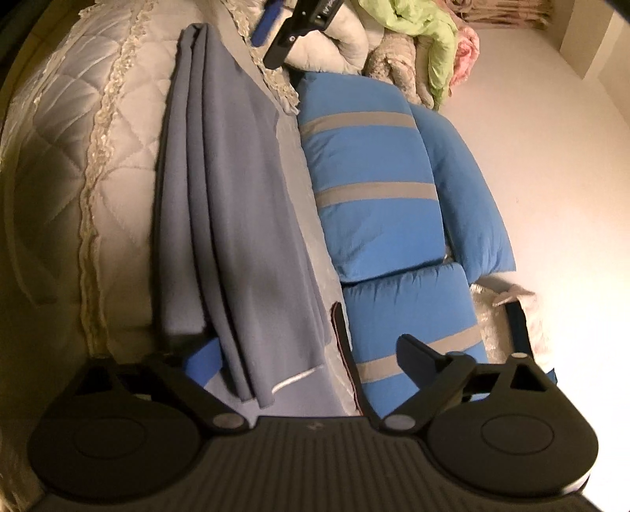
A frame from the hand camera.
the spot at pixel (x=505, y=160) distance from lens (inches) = 37
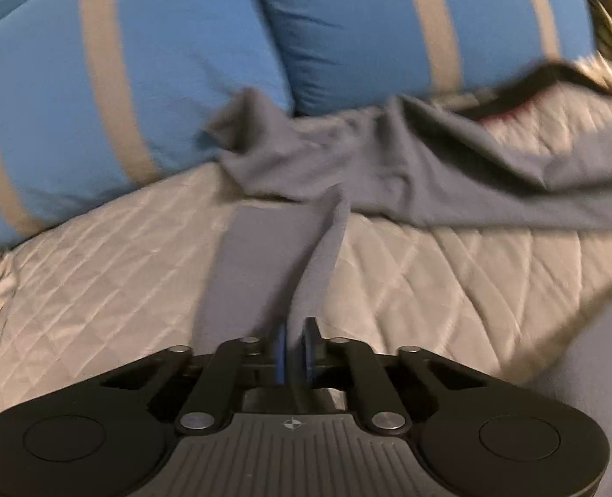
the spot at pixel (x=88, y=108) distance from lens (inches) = 11
